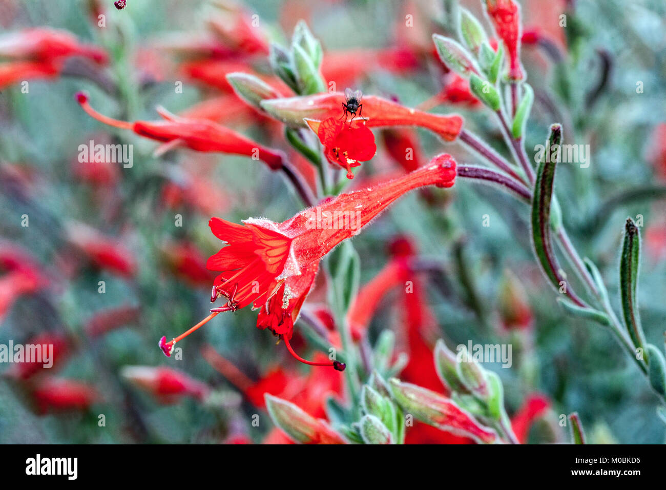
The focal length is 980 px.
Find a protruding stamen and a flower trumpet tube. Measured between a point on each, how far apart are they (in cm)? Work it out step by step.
Protruding stamen: at (312, 363), depth ≈ 14.0 cm
Flower trumpet tube: at (297, 246), depth ≈ 13.6 cm
Gap across the image ≈ 1.7 cm
Depth gap = 14.0 - 13.6 = 0.4 cm
Total distance = sqrt(gap across the image^2 + depth gap^2) = sqrt(1.7^2 + 0.4^2) = 1.7 cm
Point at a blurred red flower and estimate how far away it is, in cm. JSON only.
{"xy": [190, 136], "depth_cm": 15.6}
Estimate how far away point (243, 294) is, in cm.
14.1
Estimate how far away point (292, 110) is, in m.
0.142
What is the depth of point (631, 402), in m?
0.205
